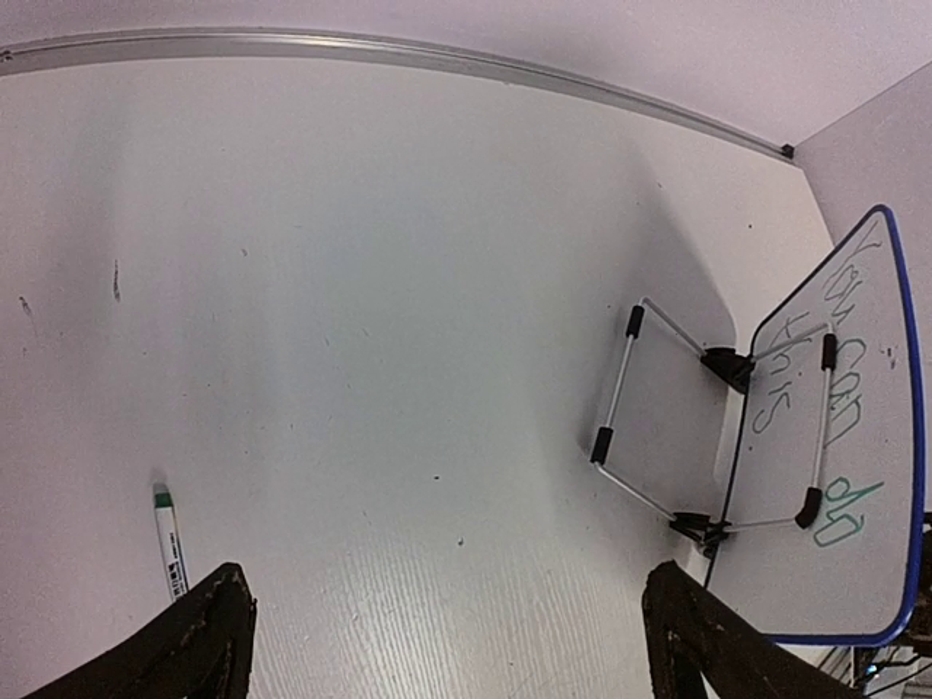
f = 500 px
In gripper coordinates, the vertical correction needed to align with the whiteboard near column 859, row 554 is 10 cm down.
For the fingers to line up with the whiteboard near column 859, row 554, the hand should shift 22 cm to the right.
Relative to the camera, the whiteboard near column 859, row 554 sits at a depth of 19 cm.
